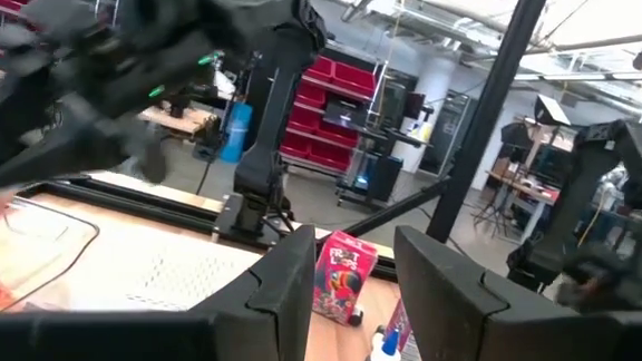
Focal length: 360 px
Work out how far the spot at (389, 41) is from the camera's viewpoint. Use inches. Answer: Estimated at 188.0 in.
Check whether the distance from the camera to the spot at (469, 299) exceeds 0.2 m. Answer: no
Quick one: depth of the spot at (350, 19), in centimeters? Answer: I'd say 473.8 cm.
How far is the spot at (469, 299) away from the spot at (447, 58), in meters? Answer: ~5.285 m
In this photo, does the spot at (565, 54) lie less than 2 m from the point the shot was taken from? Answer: no
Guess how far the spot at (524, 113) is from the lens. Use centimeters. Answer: I'd estimate 468.9 cm.
